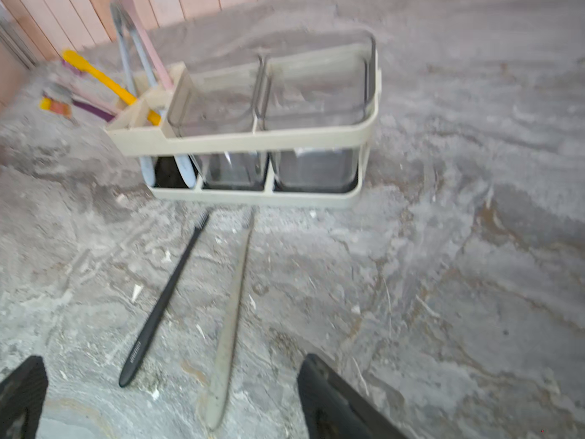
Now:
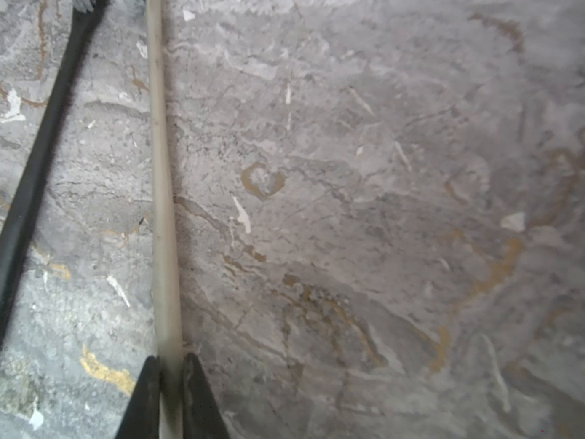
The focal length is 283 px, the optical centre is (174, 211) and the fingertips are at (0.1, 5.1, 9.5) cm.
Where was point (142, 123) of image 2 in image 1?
[216, 265]
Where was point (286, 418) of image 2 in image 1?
[272, 395]
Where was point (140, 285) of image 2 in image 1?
[210, 329]
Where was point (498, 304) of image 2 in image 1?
[355, 343]
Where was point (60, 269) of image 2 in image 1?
[176, 320]
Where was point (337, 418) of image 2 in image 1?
[294, 396]
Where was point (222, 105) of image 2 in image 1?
[245, 260]
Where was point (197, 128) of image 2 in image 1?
[235, 268]
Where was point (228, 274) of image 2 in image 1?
[246, 326]
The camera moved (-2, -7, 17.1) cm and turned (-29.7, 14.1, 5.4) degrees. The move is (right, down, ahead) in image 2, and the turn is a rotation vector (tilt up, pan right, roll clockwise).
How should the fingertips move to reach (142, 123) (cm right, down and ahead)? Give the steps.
Same point in image 1: (216, 265)
Lens distortion: small, but non-square pixels can throw off triangulation
Depth by eye ≈ 10.9 cm
Right of the camera ≈ -1.2 cm
Down from the camera ≈ -3.2 cm
From the fingertips = (right, down, depth) - fingertips = (-1.2, -3.2, 10.9) - (0.1, 5.1, 9.5) = (-1.3, -8.3, 1.4) cm
If I closed now, would that point be between the fingertips? no
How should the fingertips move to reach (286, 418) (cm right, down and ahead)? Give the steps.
Same point in image 1: (272, 395)
Lens distortion: small
Without the rotation = (272, 395) rotated by (29.7, -14.1, -5.4) degrees = (196, 218)
Disparity in y = 218 - 418 = -200 px
Pixels from centre = 218 - 211 = 7 px
Depth = (focal length * move down - pixels from centre * move ahead) / disparity = (283 * (-7) - 7 * 17.1) / (-200) = (-1981 - 119.7) / (-200) = -2100.7 / (-200) = 10.5 cm
Right of the camera ≈ 4.2 cm
Down from the camera ≈ 7.2 cm
From the fingertips = (right, down, depth) - fingertips = (4.2, 7.2, 10.5) - (0.1, 5.1, 9.5) = (4.1, 2.1, 1.0) cm
If I closed now, would that point be between the fingertips? no
